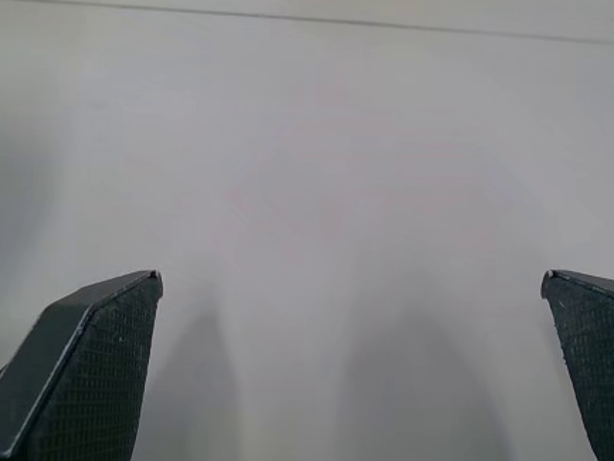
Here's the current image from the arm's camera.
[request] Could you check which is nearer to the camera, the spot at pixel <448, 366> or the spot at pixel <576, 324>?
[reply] The spot at pixel <576, 324>
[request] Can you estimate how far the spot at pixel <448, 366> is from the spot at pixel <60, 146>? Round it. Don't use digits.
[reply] Thirteen centimetres
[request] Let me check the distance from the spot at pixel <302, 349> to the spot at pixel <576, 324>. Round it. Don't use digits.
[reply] Six centimetres
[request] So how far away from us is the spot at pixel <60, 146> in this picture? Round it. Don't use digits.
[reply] Seventeen centimetres
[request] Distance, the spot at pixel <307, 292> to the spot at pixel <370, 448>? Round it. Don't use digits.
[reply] Four centimetres
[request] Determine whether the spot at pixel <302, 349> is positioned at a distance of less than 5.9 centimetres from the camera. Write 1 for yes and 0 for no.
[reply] 0
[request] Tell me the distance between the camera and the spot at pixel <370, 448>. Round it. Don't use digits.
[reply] Eleven centimetres
